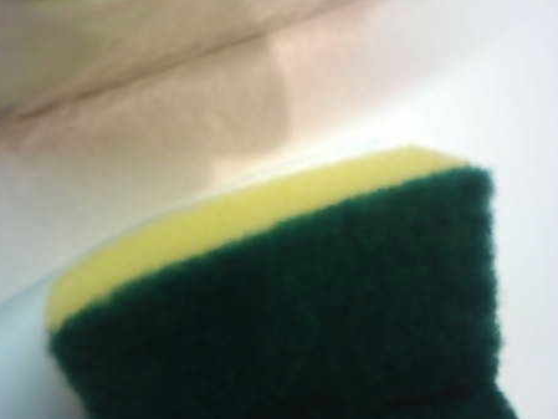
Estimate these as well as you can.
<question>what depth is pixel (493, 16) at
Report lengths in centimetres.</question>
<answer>Approx. 14 cm.</answer>
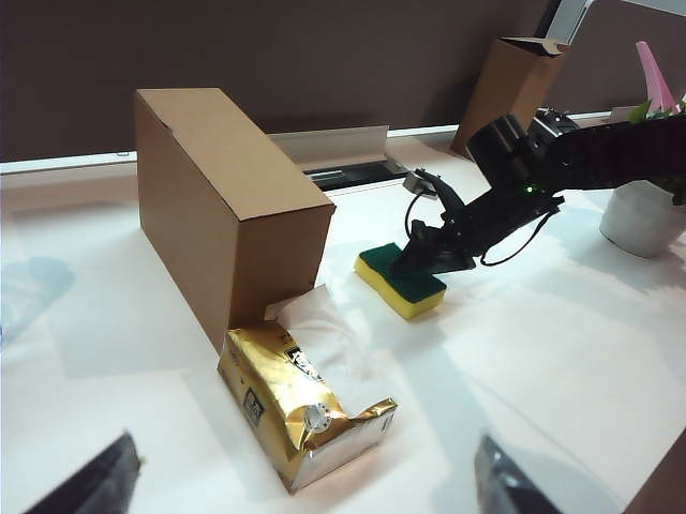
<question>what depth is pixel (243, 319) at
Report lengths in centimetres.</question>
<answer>Approx. 45 cm.</answer>
